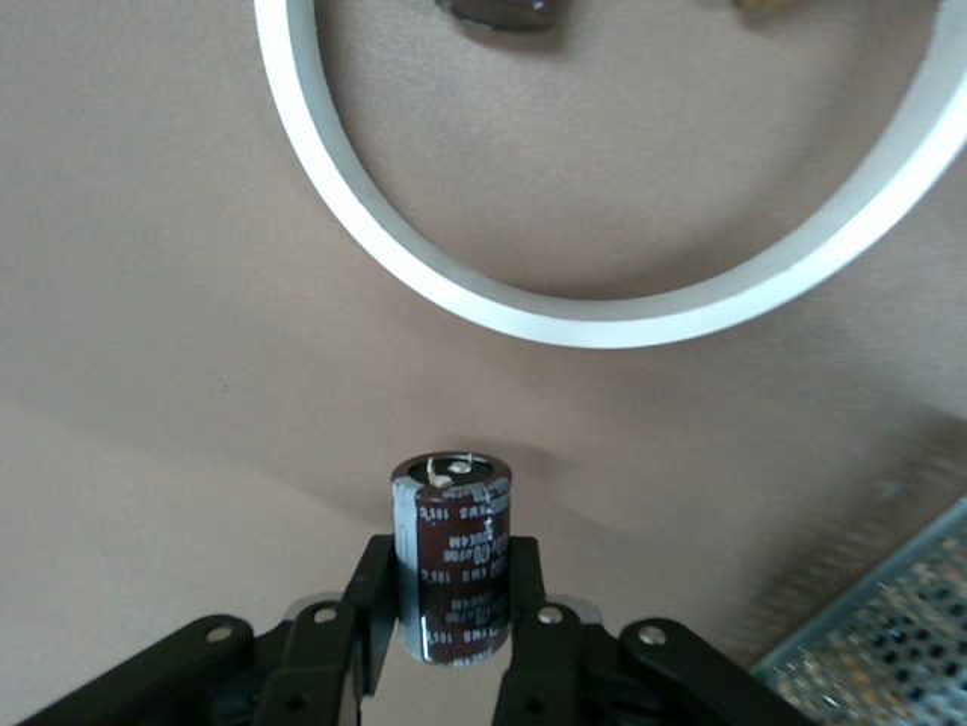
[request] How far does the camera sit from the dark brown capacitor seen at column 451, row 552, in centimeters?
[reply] 14.0cm
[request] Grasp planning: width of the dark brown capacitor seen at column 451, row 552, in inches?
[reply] 1.1in
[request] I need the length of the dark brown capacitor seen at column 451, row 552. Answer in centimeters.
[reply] 5.3cm
